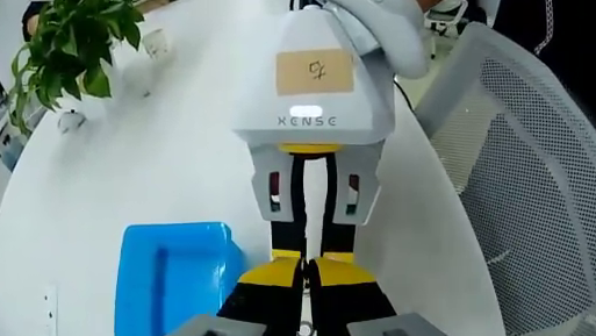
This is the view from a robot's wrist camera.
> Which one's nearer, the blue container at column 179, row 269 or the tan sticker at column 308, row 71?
tan sticker
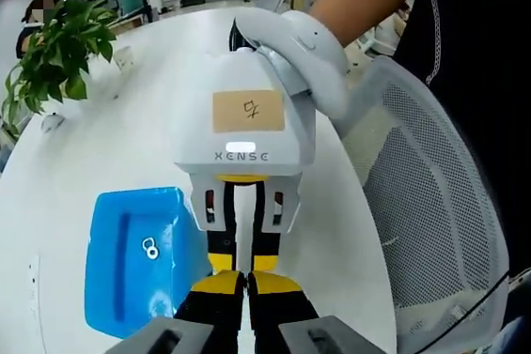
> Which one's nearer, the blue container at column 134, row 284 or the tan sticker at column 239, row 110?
tan sticker
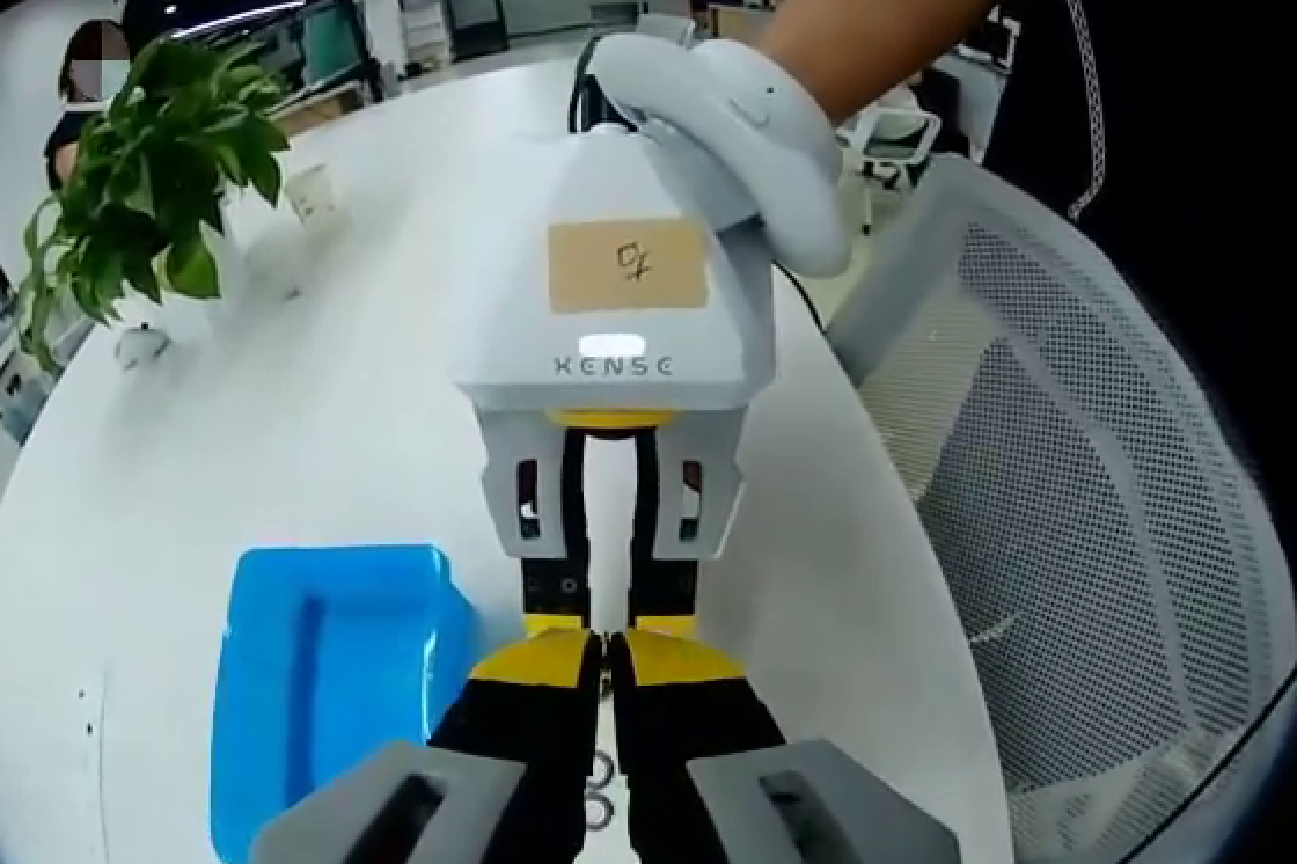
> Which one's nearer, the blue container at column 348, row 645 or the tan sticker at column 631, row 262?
tan sticker
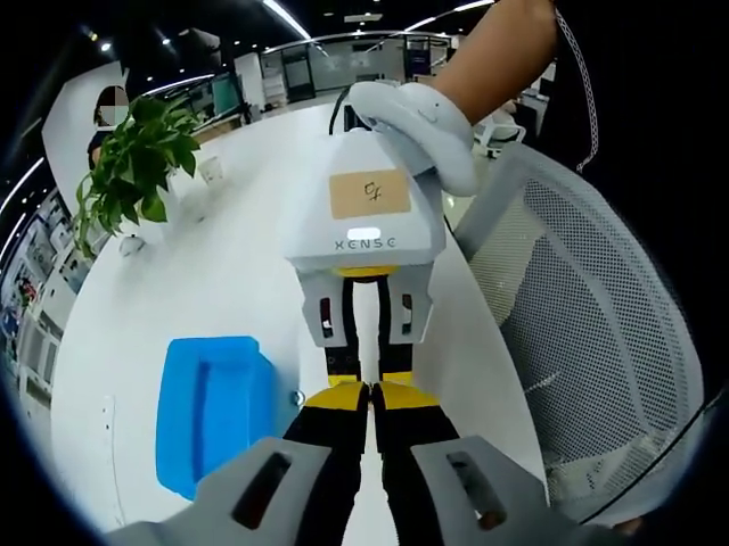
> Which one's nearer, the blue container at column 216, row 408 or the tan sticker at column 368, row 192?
tan sticker
